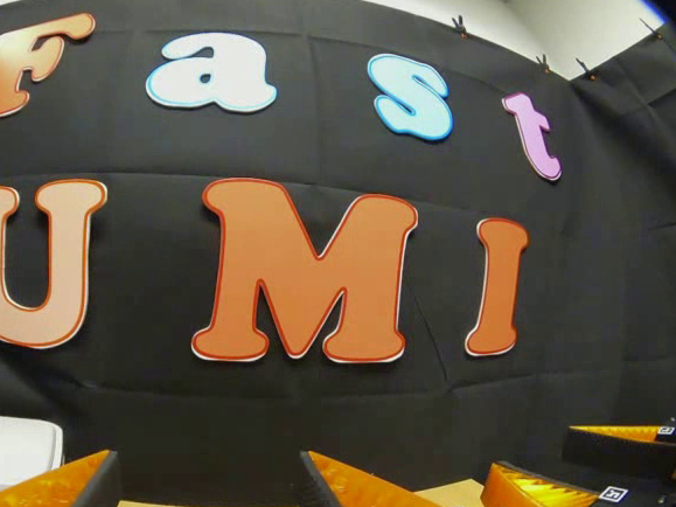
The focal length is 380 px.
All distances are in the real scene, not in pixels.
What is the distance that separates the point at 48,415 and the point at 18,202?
463 mm

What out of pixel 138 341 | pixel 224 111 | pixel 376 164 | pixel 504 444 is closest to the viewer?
pixel 138 341

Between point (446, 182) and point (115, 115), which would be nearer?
point (115, 115)

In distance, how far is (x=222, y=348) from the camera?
561 millimetres

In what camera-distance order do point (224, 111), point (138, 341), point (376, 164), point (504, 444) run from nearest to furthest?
1. point (138, 341)
2. point (224, 111)
3. point (376, 164)
4. point (504, 444)

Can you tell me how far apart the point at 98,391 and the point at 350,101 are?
2.552 ft

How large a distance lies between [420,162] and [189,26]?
1.913 ft

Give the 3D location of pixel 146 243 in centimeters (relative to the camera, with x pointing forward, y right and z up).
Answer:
(53.6, -30.1, 2.2)

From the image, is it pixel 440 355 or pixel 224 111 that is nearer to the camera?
pixel 224 111

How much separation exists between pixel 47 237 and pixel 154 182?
222mm

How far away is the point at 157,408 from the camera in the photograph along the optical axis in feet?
1.73

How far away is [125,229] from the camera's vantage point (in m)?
0.53

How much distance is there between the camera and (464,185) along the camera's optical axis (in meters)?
0.75

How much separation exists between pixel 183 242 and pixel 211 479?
522mm

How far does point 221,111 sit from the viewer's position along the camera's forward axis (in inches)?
24.22

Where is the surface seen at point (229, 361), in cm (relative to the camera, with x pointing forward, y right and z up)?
(56.9, -17.1, -20.2)

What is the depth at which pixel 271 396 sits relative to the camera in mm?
592

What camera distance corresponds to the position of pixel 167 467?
53.9cm

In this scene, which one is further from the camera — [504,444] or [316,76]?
[504,444]

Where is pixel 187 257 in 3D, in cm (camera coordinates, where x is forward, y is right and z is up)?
(55.6, -23.7, -0.6)

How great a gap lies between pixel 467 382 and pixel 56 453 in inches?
29.59

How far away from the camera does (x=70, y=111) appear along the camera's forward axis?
533 millimetres

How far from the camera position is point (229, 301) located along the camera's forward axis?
0.57 m
